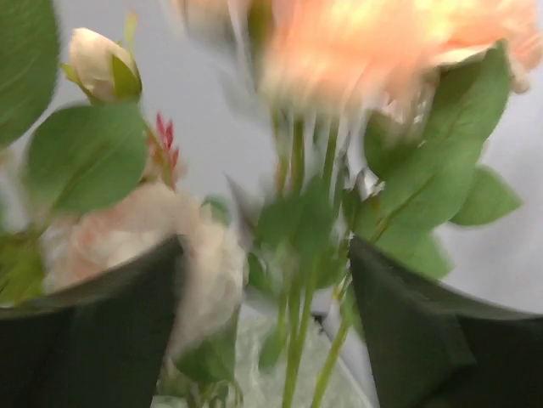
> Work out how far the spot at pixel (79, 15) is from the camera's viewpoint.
13.8 in.
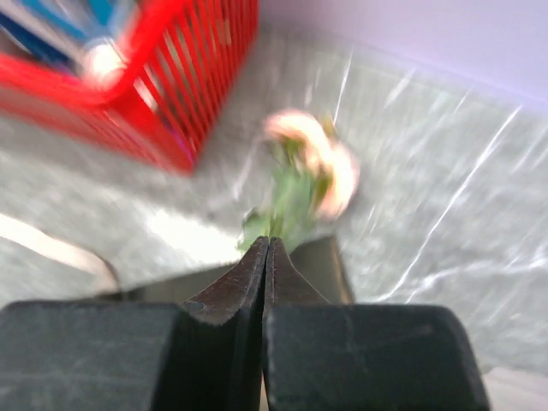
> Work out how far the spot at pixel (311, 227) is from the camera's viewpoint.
16.7 in.
